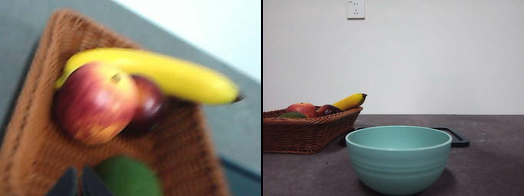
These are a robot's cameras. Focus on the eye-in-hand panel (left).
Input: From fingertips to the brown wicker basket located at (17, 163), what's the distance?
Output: Around 0.094 m
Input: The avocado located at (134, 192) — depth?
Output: Around 0.244 m
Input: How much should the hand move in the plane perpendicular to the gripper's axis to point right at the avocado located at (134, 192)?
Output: 0.038 m right, 0.080 m down
